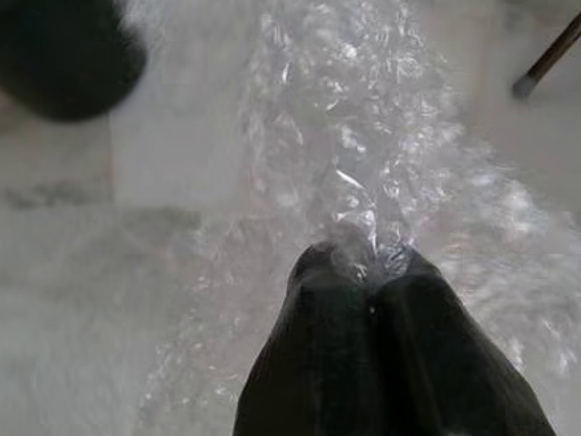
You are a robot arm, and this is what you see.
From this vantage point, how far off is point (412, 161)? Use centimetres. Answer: It's 11.4 centimetres away.
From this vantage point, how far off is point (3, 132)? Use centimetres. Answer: It's 87.3 centimetres away.
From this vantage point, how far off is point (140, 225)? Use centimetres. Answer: It's 78.7 centimetres away.
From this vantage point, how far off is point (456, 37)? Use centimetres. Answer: It's 83.6 centimetres away.
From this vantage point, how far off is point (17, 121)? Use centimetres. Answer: It's 87.5 centimetres away.
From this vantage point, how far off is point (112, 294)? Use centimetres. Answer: It's 75.2 centimetres away.
